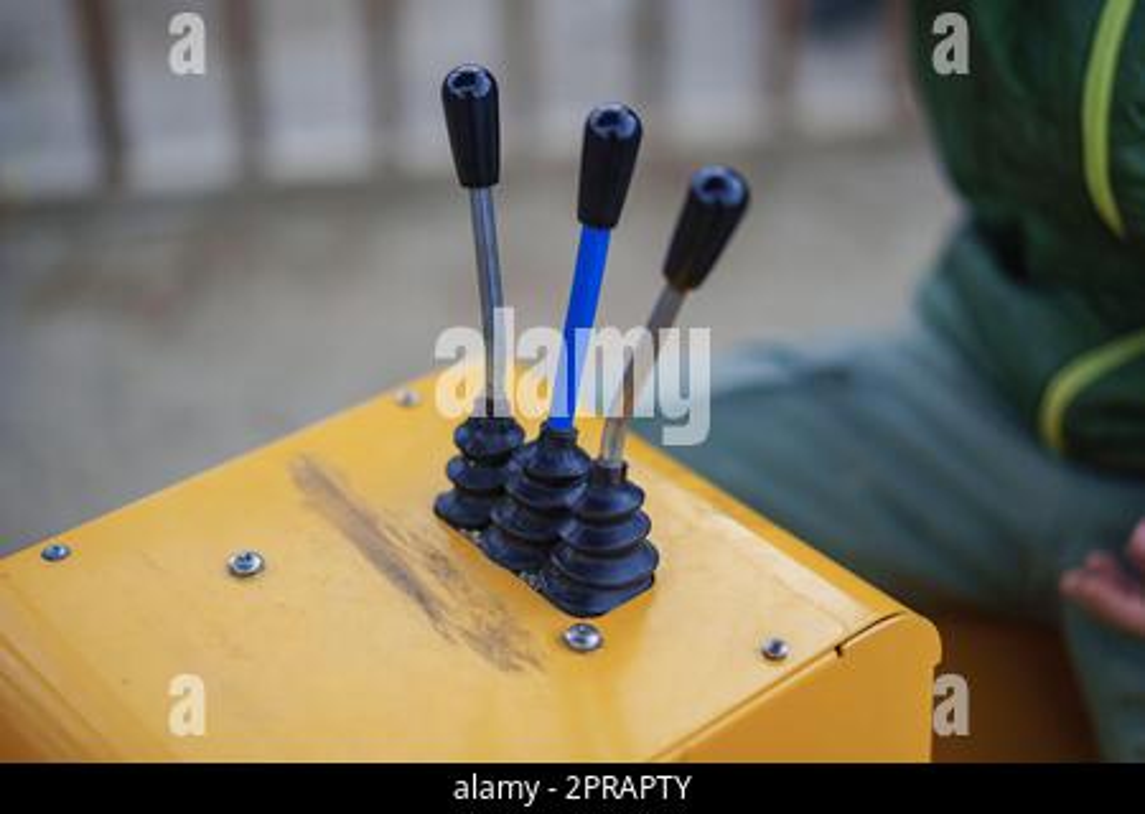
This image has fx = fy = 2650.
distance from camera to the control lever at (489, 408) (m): 1.5
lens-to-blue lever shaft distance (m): 1.4
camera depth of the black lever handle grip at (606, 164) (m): 1.4
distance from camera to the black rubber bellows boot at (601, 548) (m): 1.5
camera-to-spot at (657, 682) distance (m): 1.4
